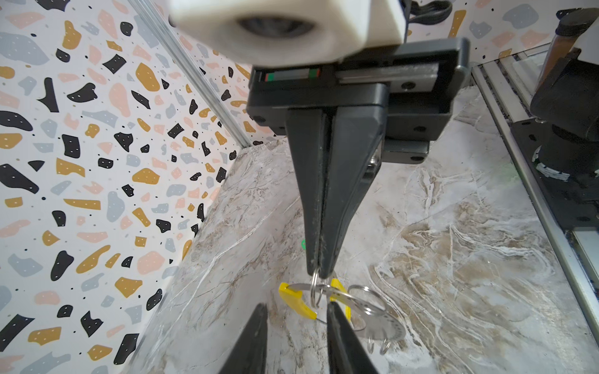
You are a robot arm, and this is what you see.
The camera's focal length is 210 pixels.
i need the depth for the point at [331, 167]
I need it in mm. 97
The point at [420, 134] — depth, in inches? 4.6
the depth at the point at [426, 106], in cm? 10.0
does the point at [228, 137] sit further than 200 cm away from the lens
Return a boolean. false
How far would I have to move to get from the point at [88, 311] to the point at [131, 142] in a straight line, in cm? 36.3
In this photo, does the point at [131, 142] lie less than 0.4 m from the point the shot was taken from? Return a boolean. false
